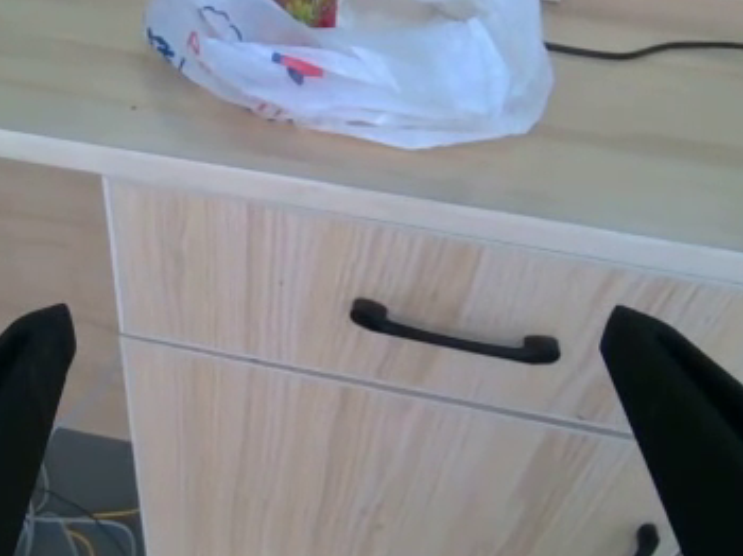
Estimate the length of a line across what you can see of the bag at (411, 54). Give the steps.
Real size ≈ 24.3 cm
Edges: (162, 54), (546, 54)
Size in pixels = 546 − 162 = 384 px
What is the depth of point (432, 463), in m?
0.53
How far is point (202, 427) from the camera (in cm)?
55.4
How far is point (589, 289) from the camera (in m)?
0.40
